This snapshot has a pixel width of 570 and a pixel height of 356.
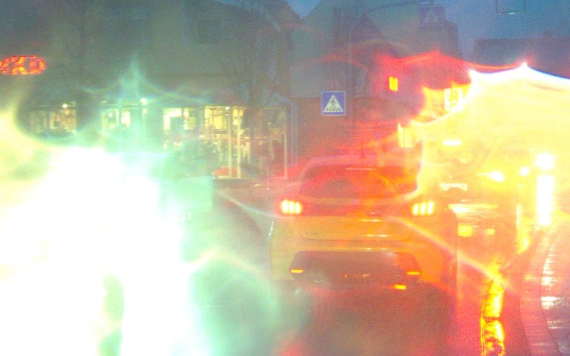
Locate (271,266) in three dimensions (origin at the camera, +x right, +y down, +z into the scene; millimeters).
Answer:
(-121, 809, 15940)

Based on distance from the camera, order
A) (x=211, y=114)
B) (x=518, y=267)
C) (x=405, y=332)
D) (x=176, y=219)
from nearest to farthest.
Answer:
(x=405, y=332) → (x=518, y=267) → (x=176, y=219) → (x=211, y=114)

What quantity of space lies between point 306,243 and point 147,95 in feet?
146

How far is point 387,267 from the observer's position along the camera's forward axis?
51.6 feet

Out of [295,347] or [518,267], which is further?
[518,267]

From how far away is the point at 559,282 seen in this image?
765 inches

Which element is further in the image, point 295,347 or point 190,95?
point 190,95

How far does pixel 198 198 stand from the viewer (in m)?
33.7

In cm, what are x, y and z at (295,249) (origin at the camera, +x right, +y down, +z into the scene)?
(10, 65, 1587)

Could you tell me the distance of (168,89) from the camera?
6034cm

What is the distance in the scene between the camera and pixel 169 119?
60375mm

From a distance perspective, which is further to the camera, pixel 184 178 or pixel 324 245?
pixel 184 178

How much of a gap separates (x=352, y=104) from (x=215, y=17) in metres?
12.2

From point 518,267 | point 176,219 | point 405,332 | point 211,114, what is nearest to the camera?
point 405,332

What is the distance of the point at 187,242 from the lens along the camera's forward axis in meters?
33.5

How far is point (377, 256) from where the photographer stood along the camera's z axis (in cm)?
1574

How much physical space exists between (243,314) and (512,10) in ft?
102

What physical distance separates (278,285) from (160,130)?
147ft

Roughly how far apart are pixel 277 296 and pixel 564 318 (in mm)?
2563

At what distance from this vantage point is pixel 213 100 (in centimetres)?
5968

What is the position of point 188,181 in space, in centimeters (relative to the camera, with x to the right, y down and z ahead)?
(-187, 7, 3350)

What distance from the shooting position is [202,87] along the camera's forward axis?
60279 millimetres

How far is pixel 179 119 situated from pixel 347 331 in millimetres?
44826
